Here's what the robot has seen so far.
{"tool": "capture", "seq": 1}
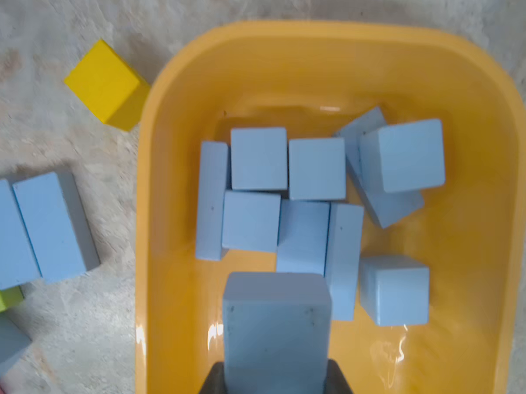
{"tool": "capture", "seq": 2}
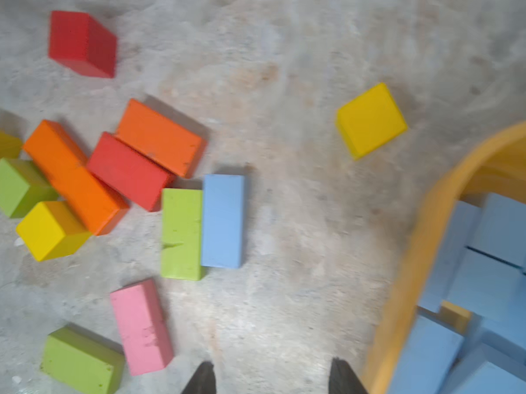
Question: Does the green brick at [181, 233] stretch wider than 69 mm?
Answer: no

